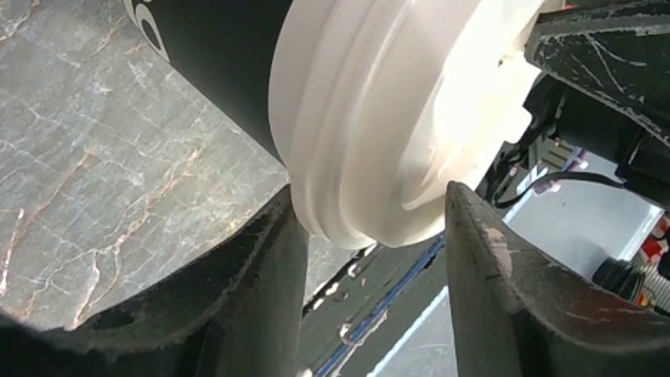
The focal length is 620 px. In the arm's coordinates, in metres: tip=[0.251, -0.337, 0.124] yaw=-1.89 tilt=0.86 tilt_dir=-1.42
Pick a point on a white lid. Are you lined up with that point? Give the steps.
White lid: at (404, 115)
Going straight down, the gripper lands at: (374, 191)
Offset right in the image: about -0.008 m (measured parallel to the ground, though from here the point appears right of the landing spot)
Offset up in the image: about 0.031 m
Image right, in the arm's axes = (cos(yaw), sin(yaw)) = (cos(-1.89), sin(-1.89)) = (-0.314, -0.949)
Image up, in the arm's axes = (-sin(yaw), cos(yaw)) = (0.949, -0.314)
Move = offset right * image right + offset up * image up = -0.008 * (-0.314, -0.949) + 0.031 * (0.949, -0.314) = (0.032, -0.002) m
Target = tip + move = (0.251, -0.337) + (0.032, -0.002) = (0.283, -0.339) m
Distance to move = sqrt(0.032^2 + (-0.002)^2) = 0.032 m
Lined up (within 0.02 m)? 0.032 >= 0.02, so no
